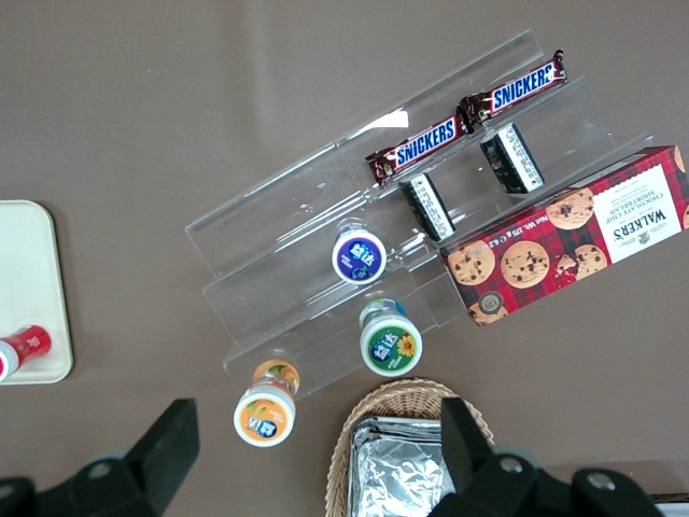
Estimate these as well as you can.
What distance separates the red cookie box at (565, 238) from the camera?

About 40.7 centimetres

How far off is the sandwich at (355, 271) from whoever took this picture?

Not in this picture

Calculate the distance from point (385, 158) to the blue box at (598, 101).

Not visible

